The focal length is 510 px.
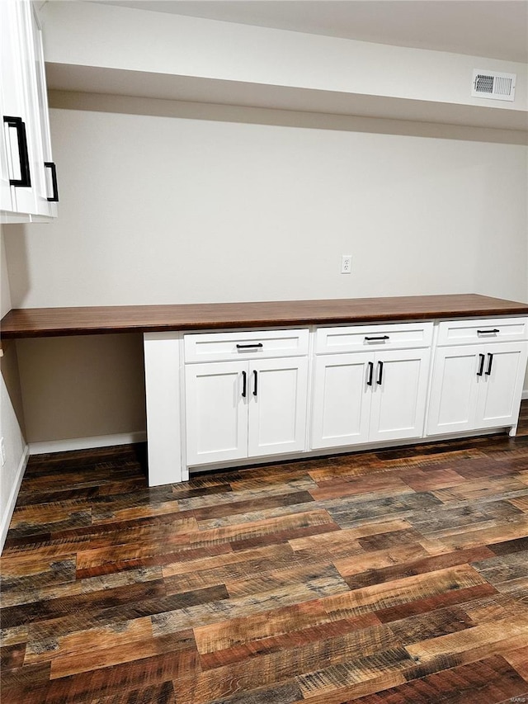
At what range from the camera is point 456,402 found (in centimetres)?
320

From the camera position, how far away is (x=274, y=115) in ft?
9.91

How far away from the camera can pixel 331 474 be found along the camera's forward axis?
2.83 metres

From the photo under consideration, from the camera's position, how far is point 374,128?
324 centimetres

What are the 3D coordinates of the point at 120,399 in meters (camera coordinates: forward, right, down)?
(3.11, -0.88, 0.29)

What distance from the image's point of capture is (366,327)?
2875 mm

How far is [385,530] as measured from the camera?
7.58ft

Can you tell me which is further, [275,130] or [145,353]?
[275,130]

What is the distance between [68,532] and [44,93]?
192 centimetres

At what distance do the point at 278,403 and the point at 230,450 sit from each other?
0.36 metres

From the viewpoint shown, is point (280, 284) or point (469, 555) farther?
point (280, 284)

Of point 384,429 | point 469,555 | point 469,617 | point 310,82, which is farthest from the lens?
point 384,429

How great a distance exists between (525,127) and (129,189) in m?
2.73

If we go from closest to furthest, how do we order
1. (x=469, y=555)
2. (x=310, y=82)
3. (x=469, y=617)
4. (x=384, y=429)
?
1. (x=469, y=617)
2. (x=469, y=555)
3. (x=310, y=82)
4. (x=384, y=429)

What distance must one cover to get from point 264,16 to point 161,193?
3.39ft

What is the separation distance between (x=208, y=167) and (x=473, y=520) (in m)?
2.36

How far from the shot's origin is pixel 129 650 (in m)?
1.65

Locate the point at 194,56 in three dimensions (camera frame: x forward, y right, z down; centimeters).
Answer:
(241, -33, -140)

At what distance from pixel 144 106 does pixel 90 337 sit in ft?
4.34

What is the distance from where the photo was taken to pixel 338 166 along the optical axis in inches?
127

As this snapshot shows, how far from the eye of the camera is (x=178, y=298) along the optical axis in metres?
3.07

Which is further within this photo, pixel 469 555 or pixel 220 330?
pixel 220 330

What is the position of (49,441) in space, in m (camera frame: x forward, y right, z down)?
(3.01, -1.27, 0.53)
